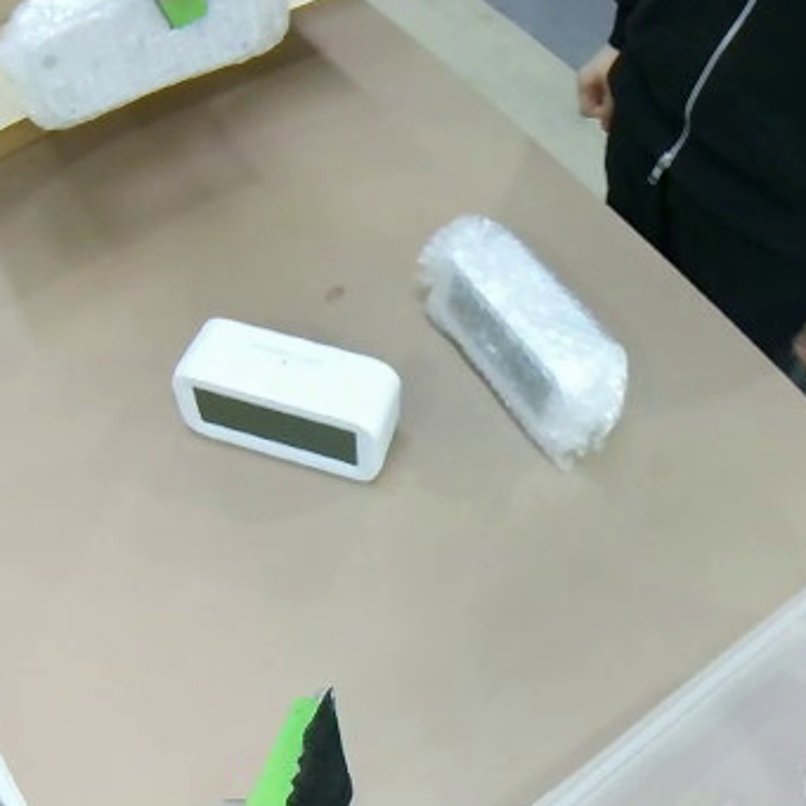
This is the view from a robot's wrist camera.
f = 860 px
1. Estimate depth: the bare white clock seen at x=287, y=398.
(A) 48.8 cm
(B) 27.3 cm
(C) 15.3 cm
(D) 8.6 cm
A
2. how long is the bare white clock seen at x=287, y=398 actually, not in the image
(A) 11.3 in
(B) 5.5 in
B
